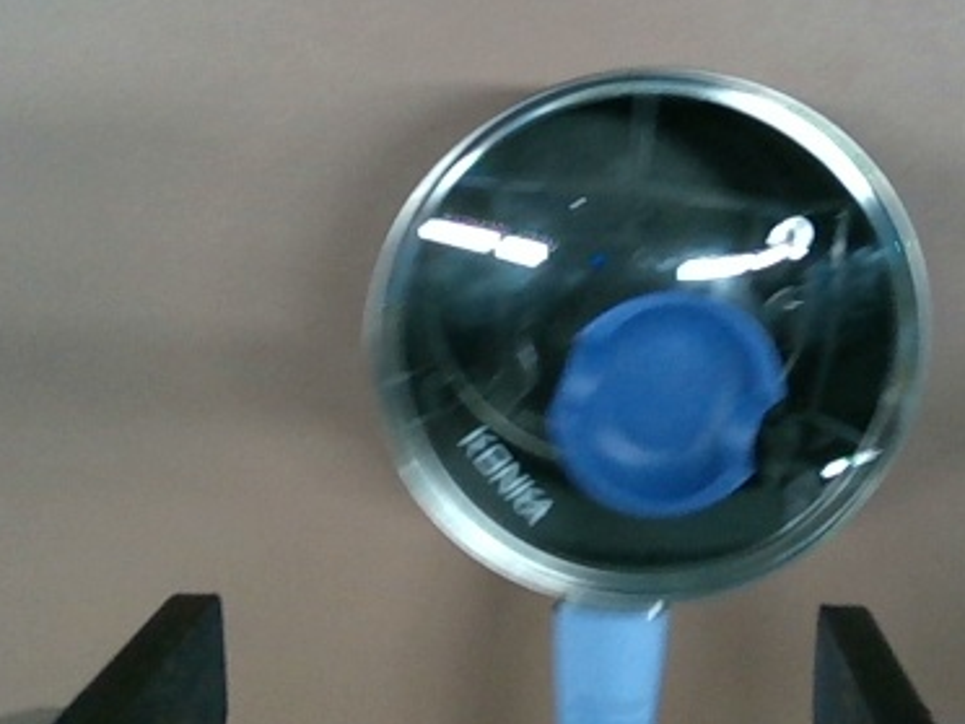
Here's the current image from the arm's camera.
Operator: how much do we translate the arm in the plane perpendicular to the gripper's axis to target the blue knob at x=670, y=385
Reply in plain English.
Robot: Slide 0.033 m right and 0.026 m up.
Operator: Give the distance from the end effector fingertips to the lid at x=647, y=302. Reply in plain English.
Robot: About 0.114 m straight-line.
Operator: how far ahead of the gripper tips is the blue knob at x=670, y=385 along its axis
Reply in plain English.
Robot: 0.102 m forward.
